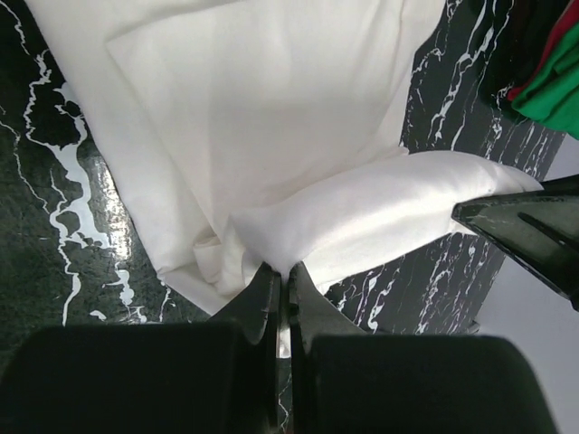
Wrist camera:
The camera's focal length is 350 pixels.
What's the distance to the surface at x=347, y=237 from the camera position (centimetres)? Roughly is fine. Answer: 17 centimetres
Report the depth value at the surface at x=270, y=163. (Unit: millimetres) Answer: 237 millimetres
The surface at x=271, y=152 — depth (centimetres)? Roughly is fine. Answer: 23 centimetres
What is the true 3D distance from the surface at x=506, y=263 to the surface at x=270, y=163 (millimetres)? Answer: 669 millimetres
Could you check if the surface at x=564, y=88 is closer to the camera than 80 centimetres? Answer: yes
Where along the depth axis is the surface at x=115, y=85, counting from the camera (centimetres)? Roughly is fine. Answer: 16 centimetres
